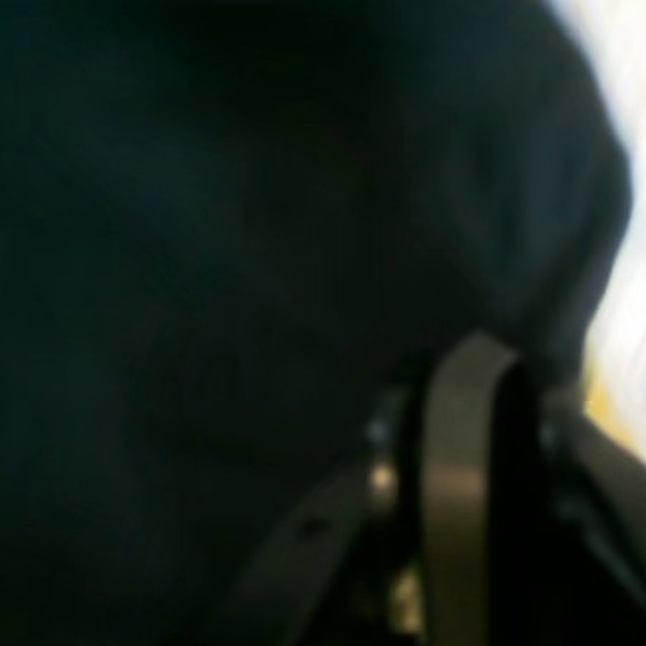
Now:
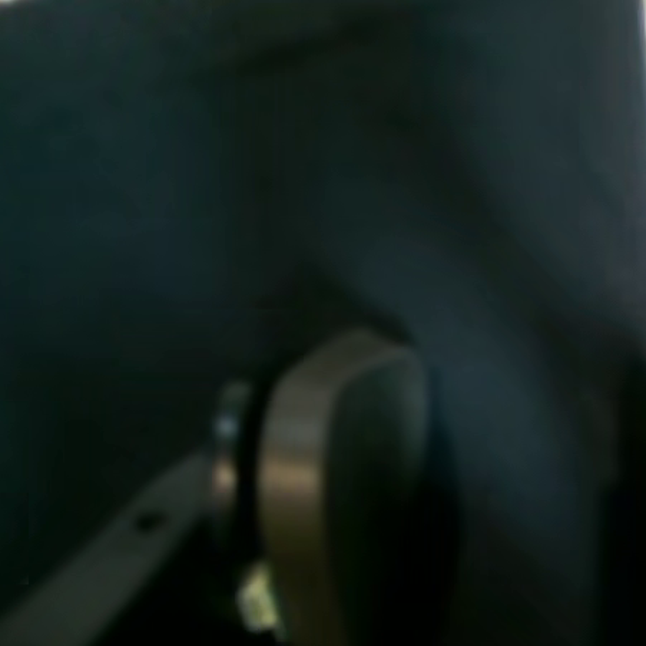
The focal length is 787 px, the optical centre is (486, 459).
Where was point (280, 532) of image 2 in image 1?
moved
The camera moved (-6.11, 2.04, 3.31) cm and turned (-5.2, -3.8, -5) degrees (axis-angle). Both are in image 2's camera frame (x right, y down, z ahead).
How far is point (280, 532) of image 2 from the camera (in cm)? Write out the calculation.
In image 1: it moved, so can't triangulate
Estimated depth ≈ 8.6 cm
